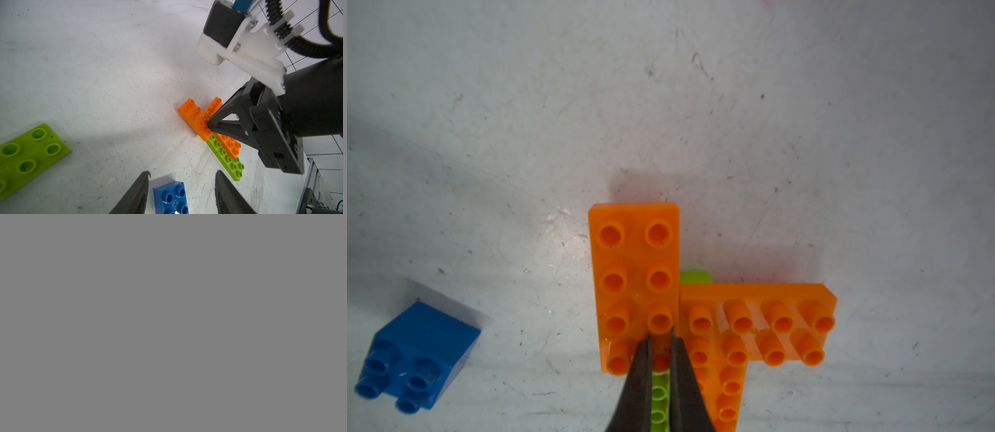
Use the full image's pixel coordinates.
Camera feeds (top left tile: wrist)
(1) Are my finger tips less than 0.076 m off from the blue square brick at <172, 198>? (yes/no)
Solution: yes
